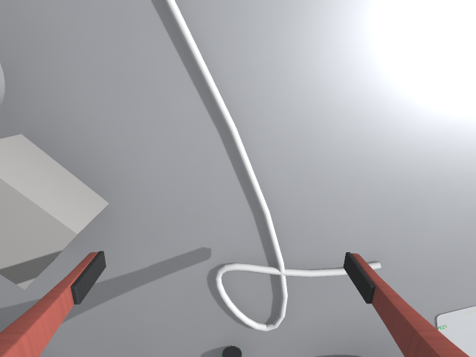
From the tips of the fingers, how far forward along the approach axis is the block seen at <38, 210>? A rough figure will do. 1 cm.
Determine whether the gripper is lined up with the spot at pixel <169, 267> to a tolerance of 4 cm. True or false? False.
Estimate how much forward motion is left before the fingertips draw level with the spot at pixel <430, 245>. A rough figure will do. 5 cm.
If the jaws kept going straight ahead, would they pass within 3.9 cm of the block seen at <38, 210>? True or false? False.
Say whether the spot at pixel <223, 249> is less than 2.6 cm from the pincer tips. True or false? False.
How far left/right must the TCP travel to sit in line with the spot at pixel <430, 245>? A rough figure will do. Right 13 cm.
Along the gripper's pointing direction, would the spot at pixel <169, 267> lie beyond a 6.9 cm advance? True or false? False.
